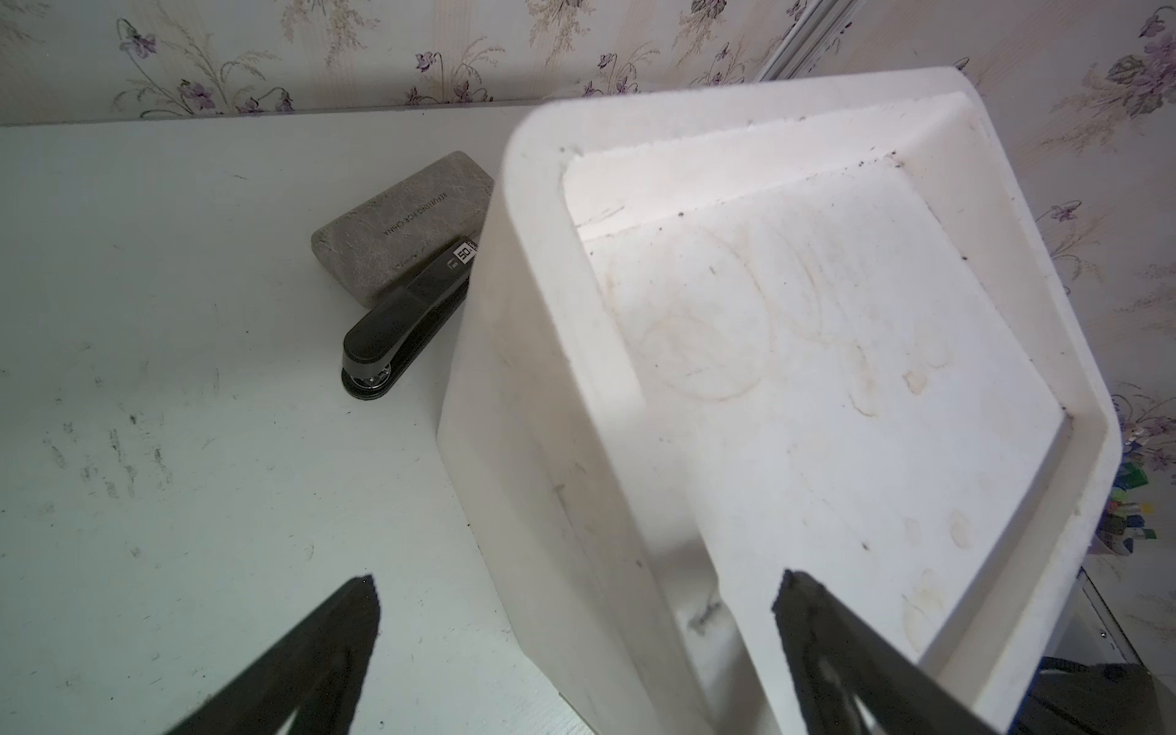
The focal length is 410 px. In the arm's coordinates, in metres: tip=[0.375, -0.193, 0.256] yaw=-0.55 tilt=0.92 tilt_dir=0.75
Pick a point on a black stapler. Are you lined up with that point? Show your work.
Black stapler: at (407, 318)
Going straight down, the gripper lands at: (472, 567)
Offset right in the image ≈ -0.066 m
Offset up in the image ≈ 0.156 m
Image right, in the arm's axes = (cos(yaw), sin(yaw)) = (cos(-0.55), sin(-0.55)) = (0.853, -0.523)
Image up, in the arm's axes = (-sin(yaw), cos(yaw)) = (0.523, 0.853)
Move = offset right × image right + offset up × image up = -0.066 × (0.853, -0.523) + 0.156 × (0.523, 0.853) = (0.025, 0.168) m
Goal = tip + move = (0.375, -0.193) + (0.025, 0.168) = (0.400, -0.025) m
Distance to move = √(0.025² + 0.168²) = 0.170 m
Lined up (within 0.02 m)? 0.170 ≥ 0.02, so no
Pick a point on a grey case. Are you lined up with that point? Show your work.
Grey case: at (401, 226)
Going straight down, the gripper lands at: (472, 567)
Offset right in the image ≈ -0.084 m
Offset up in the image ≈ 0.243 m
Image right, in the arm's axes = (cos(yaw), sin(yaw)) = (cos(-0.55), sin(-0.55)) = (0.853, -0.523)
Image up, in the arm's axes = (-sin(yaw), cos(yaw)) = (0.523, 0.853)
Move = offset right × image right + offset up × image up = -0.084 × (0.853, -0.523) + 0.243 × (0.523, 0.853) = (0.055, 0.251) m
Goal = tip + move = (0.375, -0.193) + (0.055, 0.251) = (0.430, 0.058) m
Distance to move = √(0.055² + 0.251²) = 0.257 m
Lined up (within 0.02 m)? 0.257 ≥ 0.02, so no
